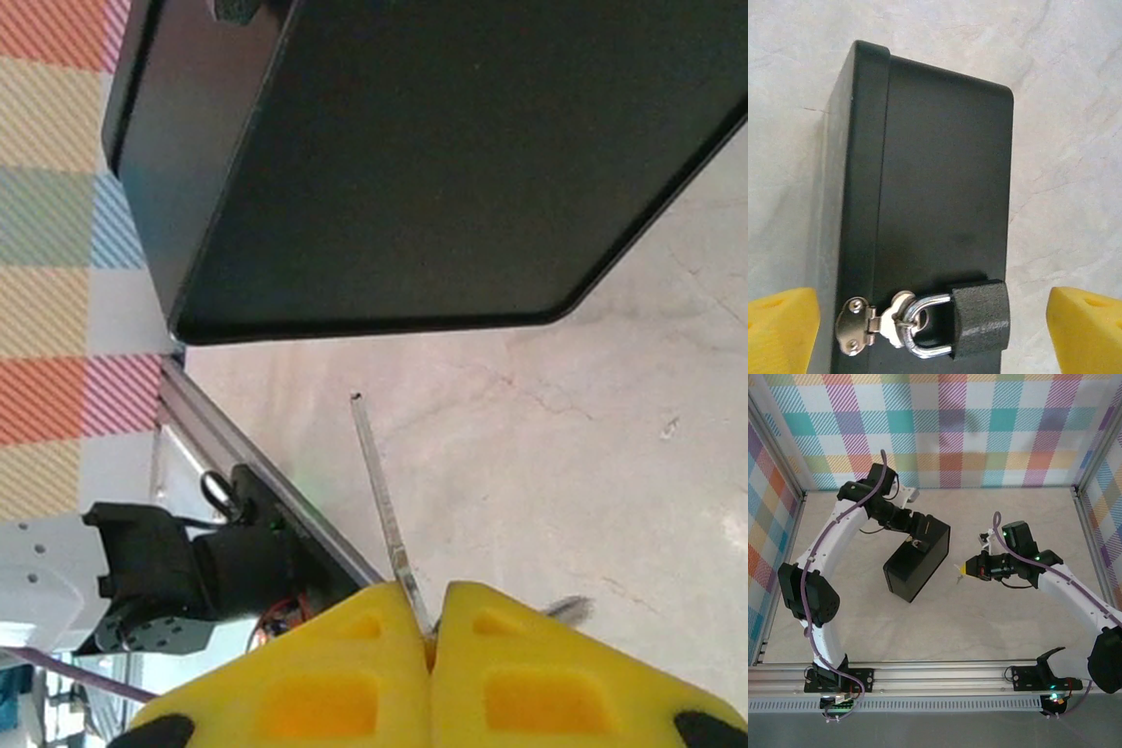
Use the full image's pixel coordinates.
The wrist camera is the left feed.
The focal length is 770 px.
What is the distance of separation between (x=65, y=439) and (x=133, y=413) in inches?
2.67

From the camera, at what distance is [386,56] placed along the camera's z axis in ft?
0.56

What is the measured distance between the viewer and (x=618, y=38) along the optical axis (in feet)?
0.62

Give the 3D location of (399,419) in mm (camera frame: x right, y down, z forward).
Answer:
(15, 26, 436)

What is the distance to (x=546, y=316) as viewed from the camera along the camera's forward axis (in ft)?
1.04

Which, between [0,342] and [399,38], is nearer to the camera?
[399,38]

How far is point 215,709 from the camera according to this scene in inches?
2.64

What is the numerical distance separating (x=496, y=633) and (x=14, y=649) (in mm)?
444

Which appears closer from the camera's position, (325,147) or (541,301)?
(325,147)

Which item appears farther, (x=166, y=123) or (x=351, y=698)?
(x=166, y=123)

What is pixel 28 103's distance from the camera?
2.111 ft

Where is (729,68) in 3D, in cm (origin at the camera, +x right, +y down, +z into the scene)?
(10.8, -9.3, 22.2)

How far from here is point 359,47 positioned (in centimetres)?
16.4

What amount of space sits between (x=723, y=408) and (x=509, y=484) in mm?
120

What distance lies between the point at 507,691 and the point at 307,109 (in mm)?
139

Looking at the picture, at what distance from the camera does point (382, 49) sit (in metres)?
0.17

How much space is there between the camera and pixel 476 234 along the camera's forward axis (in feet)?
0.80
